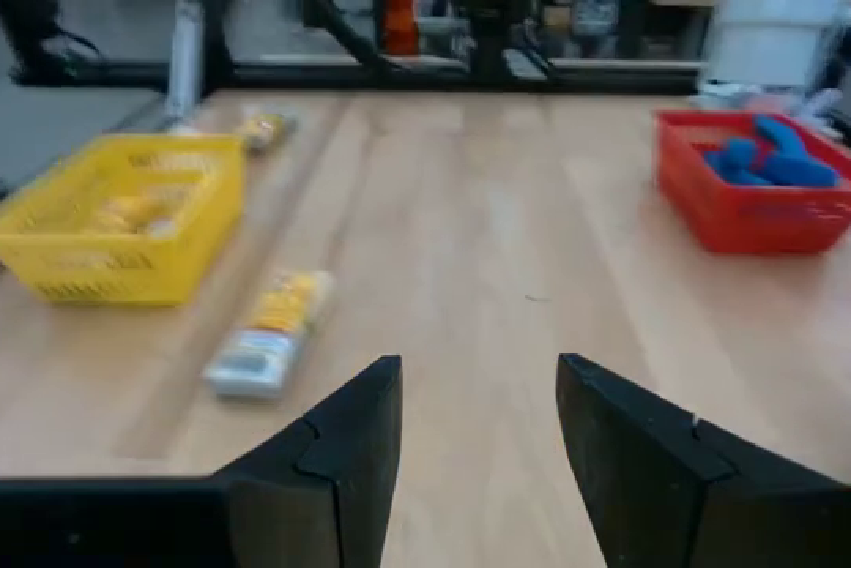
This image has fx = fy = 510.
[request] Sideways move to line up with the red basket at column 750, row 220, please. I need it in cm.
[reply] Roughly 20.5 centimeters to the right.
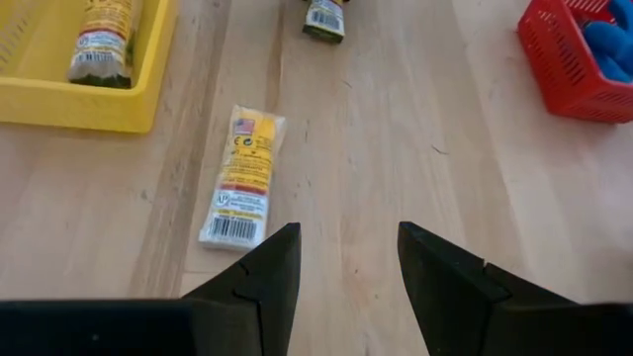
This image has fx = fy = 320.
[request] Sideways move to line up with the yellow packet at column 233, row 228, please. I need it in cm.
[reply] Roughly 5.9 centimeters to the left.
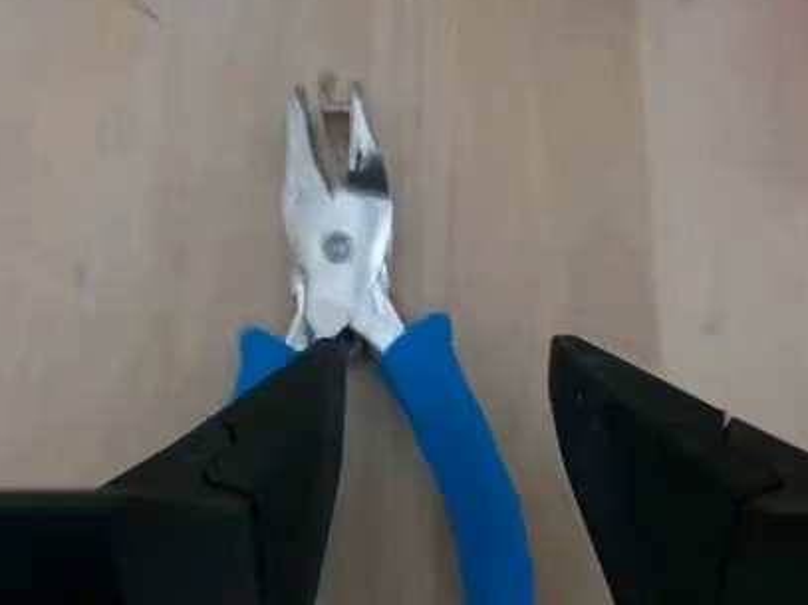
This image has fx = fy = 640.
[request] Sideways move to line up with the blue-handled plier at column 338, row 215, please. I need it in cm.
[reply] Roughly 2.1 centimeters to the left.
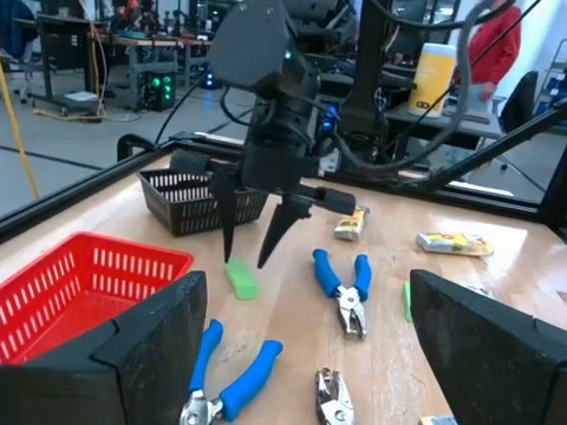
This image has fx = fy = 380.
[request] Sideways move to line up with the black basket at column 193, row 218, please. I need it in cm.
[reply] Roughly 10.3 centimeters to the left.
